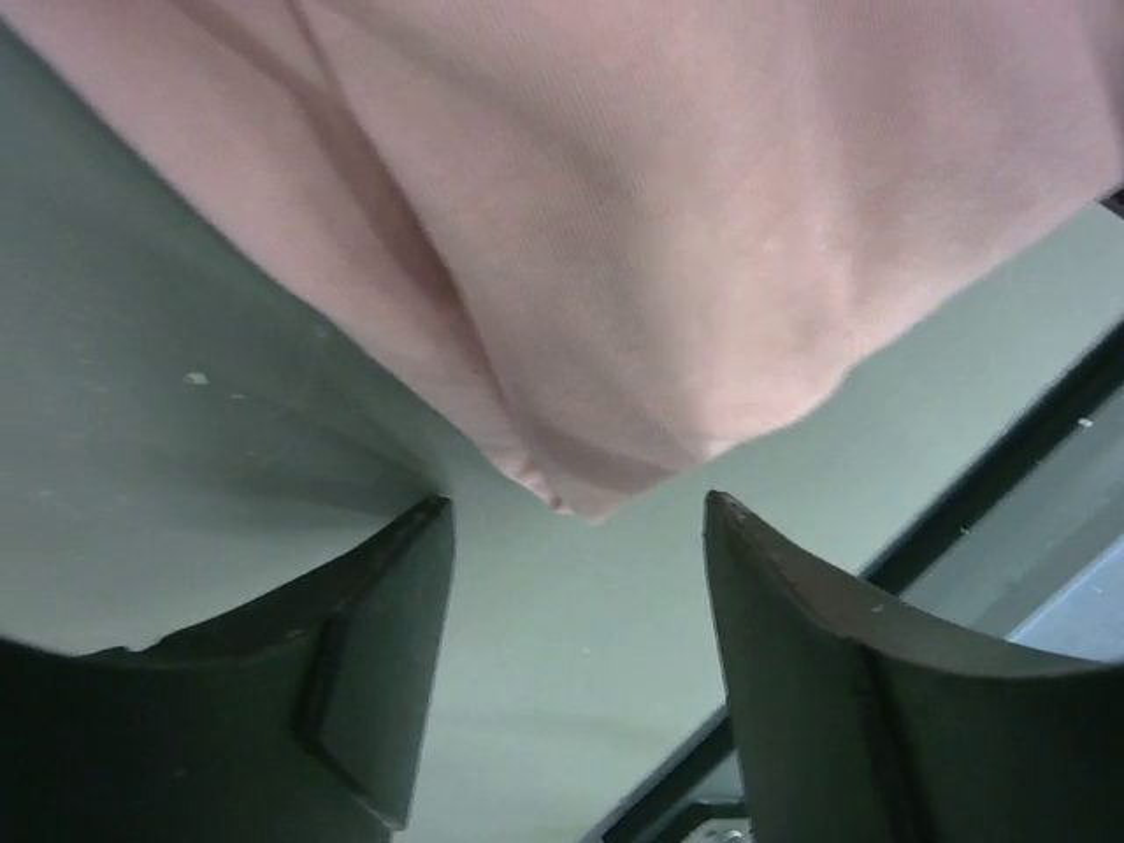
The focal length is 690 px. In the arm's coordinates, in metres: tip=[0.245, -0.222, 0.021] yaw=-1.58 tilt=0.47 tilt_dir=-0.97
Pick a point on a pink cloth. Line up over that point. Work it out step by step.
Pink cloth: at (622, 227)
Going straight down, the gripper lands at: (575, 510)
Error right in the picture ≈ -0.001 m
Error up in the picture ≈ 0.070 m
Picture right, in the arm's axes = (cos(yaw), sin(yaw)) = (cos(-1.58), sin(-1.58)) = (-0.009, -1.000)
Picture up, in the arm's axes = (-sin(yaw), cos(yaw)) = (1.000, -0.009)
Move = error right · picture right + error up · picture up = -0.001 · (-0.009, -1.000) + 0.070 · (1.000, -0.009) = (0.070, 0.000) m
Goal = tip + move = (0.245, -0.222) + (0.070, 0.000) = (0.315, -0.222) m
Distance to move = √(0.070² + 0.000²) = 0.070 m
Lined up before moving (within 0.02 m)? 0.070 ≥ 0.02, so no
